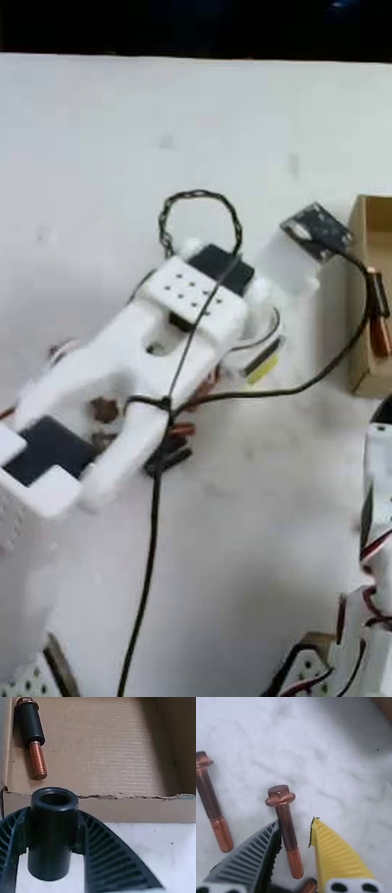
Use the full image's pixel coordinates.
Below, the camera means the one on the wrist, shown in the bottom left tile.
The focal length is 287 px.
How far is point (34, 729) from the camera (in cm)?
24.0
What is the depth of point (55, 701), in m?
0.285
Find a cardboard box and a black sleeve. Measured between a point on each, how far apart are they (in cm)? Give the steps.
Cardboard box: at (159, 802), depth ≈ 19.5 cm
Black sleeve: at (52, 835), depth ≈ 12.4 cm
Difference in the image plane ≈ 7.0 cm
Depth difference = 19.5 - 12.4 = 7.1 cm
Total distance = sqrt(difference in the image plane^2 + depth difference^2) = sqrt(7.0^2 + 7.1^2) = 10.0 cm
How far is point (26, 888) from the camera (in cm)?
19.0
